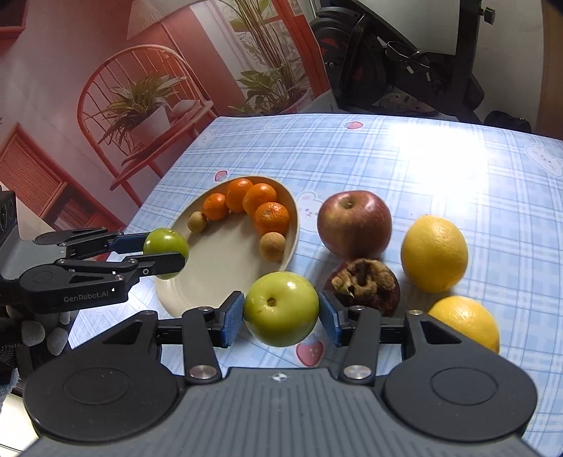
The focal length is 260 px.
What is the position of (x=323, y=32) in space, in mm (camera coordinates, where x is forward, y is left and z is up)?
(855, -186, 831)

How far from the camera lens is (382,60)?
806 mm

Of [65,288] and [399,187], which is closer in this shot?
[65,288]

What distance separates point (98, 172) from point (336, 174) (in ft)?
2.61

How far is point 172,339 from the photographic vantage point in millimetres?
84

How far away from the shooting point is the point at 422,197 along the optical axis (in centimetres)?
25.0

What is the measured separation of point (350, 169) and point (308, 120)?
6.34 inches

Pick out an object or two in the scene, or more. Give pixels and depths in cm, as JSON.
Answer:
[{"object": "red apple", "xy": [353, 223], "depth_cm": 20.0}, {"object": "plate", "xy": [196, 298], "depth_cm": 28.4}, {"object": "blue checked tablecloth", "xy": [457, 169], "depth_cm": 24.7}]

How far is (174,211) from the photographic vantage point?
413mm

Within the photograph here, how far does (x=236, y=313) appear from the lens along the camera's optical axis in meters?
0.12

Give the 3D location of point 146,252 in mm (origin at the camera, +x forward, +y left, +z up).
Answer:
(223, 121, -18)

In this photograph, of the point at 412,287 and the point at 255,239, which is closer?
the point at 412,287

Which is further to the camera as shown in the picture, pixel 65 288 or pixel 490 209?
pixel 490 209

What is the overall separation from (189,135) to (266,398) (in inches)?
36.48

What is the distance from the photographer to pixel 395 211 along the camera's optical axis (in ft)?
0.84

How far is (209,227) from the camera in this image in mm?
342

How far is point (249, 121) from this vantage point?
0.51 meters

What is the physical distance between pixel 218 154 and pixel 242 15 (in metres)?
0.64
